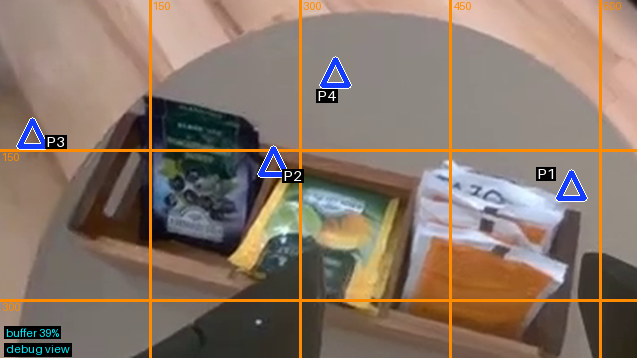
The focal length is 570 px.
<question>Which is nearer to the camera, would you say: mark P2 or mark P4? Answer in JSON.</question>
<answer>{"value": "mark P2"}</answer>
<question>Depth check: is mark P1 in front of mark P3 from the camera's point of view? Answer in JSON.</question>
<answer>{"value": true}</answer>
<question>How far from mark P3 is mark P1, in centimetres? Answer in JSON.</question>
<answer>{"value_cm": 34.8}</answer>
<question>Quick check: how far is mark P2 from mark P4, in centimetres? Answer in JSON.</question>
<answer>{"value_cm": 10.3}</answer>
